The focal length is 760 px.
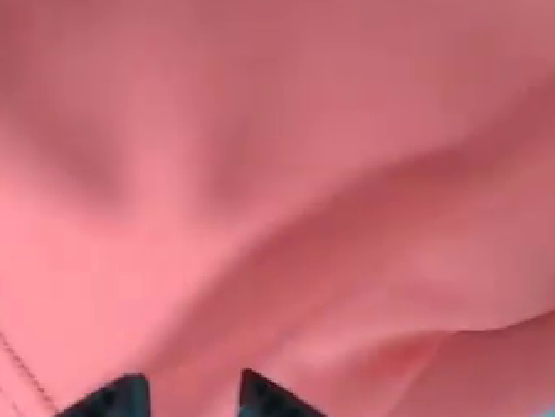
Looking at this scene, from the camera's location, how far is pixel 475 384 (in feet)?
0.584

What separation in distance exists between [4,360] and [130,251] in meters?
0.041

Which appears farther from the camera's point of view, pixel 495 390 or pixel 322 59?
pixel 495 390

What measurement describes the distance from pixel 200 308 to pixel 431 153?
0.055 m

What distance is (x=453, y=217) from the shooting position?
0.159 metres

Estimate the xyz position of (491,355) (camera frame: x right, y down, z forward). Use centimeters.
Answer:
(4.9, 3.4, 17.8)

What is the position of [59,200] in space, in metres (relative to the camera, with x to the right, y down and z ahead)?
(-0.041, -0.002, 0.141)

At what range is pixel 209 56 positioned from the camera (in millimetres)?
140

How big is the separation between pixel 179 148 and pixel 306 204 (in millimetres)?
28

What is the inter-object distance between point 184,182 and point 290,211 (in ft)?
0.073

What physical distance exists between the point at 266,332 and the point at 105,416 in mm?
53

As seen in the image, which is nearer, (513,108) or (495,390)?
(513,108)

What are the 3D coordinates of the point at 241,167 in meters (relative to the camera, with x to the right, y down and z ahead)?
(-0.007, -0.008, 0.146)

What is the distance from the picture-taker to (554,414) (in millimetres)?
193

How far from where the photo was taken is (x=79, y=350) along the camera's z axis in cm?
15.8

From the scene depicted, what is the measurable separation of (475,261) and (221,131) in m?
0.060

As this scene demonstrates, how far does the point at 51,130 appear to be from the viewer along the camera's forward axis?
0.136 meters

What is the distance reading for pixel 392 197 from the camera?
15.6 cm

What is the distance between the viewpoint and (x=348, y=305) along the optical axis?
162mm

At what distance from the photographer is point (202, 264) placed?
152 mm

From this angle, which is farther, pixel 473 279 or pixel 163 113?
pixel 473 279
